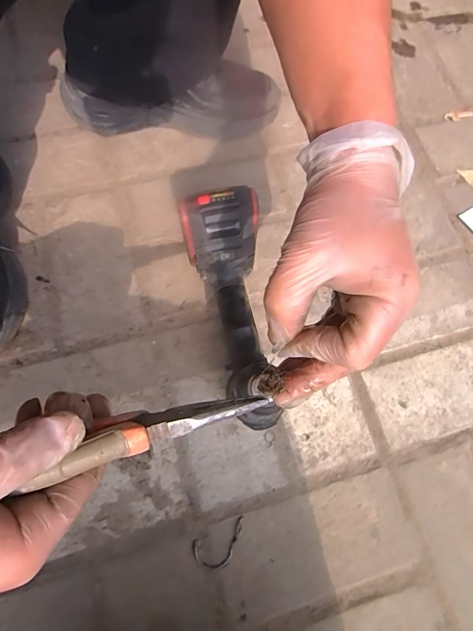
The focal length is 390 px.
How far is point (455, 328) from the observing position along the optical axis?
0.45m

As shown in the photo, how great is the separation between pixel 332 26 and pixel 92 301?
34.3 cm

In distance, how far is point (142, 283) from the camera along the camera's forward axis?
44.9 cm

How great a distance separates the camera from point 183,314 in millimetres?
437

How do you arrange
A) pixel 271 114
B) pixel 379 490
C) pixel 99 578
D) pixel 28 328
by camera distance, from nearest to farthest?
pixel 99 578 → pixel 379 490 → pixel 28 328 → pixel 271 114

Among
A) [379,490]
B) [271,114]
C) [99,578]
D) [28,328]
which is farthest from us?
[271,114]

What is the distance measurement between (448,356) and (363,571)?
0.778 ft

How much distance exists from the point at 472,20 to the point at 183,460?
778mm

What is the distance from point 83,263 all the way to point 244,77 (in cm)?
30.1

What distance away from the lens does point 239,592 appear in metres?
0.35

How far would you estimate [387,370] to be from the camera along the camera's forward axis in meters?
0.43

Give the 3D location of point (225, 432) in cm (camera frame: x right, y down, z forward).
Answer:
(-1.1, 11.8, 39.8)

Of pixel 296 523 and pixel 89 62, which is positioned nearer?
pixel 296 523

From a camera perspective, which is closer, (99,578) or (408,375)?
(99,578)

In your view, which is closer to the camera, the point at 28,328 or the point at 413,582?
the point at 413,582

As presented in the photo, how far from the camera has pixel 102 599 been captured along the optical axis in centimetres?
34.7

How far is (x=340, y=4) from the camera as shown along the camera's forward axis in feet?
0.68

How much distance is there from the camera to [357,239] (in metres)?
0.19

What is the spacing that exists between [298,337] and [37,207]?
15.97 inches

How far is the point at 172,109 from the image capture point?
0.49 meters

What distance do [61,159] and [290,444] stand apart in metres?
0.44

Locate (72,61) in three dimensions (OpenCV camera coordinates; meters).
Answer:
(-0.187, -0.289, 0.448)

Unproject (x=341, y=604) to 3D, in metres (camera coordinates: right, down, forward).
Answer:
(0.095, 0.261, 0.356)
